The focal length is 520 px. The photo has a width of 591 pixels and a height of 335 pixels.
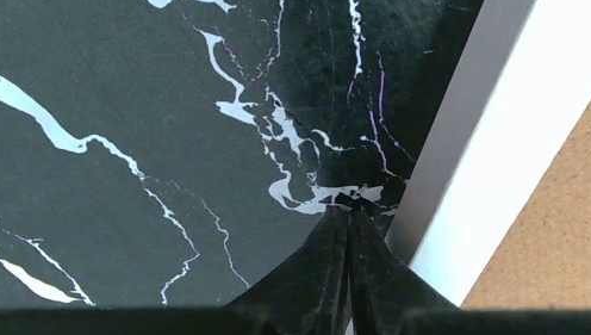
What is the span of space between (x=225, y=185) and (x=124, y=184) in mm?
28

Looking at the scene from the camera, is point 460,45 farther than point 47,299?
No

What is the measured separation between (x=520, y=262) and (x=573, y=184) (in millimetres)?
34

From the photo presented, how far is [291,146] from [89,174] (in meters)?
0.057

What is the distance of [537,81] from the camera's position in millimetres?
85

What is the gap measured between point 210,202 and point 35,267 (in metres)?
0.070

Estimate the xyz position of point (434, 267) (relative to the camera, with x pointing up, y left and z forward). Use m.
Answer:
(-0.023, -0.032, 0.116)

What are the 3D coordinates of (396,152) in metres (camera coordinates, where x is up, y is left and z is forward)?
(0.004, -0.026, 0.131)

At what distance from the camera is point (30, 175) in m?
0.150

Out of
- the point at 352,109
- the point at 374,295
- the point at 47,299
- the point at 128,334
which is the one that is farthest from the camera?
the point at 47,299

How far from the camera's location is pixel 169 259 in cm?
16.9

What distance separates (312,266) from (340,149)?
4.3 cm

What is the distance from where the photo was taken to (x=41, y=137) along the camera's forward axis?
141 mm

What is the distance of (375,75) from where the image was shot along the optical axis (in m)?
0.117

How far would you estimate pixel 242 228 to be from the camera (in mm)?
156

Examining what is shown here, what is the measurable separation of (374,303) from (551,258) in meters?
0.094

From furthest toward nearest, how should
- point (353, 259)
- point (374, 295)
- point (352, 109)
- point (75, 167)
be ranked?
point (75, 167)
point (352, 109)
point (353, 259)
point (374, 295)

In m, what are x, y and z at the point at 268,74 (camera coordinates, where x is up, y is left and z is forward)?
(0.022, 0.006, 0.121)

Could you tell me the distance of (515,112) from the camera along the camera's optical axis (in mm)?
89

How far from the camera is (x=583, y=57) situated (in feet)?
0.267

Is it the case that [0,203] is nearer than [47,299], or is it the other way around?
[0,203]

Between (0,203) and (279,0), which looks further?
(0,203)

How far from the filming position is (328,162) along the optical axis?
13.6cm
